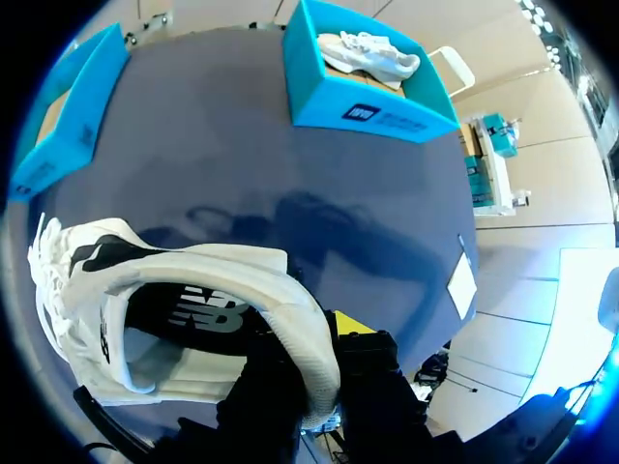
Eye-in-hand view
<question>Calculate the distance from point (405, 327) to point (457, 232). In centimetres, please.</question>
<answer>~34.8 cm.</answer>
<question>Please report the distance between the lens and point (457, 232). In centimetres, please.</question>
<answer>~55.2 cm.</answer>
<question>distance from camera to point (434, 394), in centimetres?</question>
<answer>~166.7 cm.</answer>
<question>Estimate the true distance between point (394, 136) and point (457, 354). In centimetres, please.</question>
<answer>~228.7 cm.</answer>
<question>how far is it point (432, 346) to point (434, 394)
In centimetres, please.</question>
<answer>~223.7 cm.</answer>
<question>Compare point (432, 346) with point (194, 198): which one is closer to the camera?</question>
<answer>Point (194, 198).</answer>
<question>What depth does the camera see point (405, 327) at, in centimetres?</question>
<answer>~44.2 cm.</answer>
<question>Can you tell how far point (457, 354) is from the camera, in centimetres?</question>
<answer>~157.4 cm.</answer>
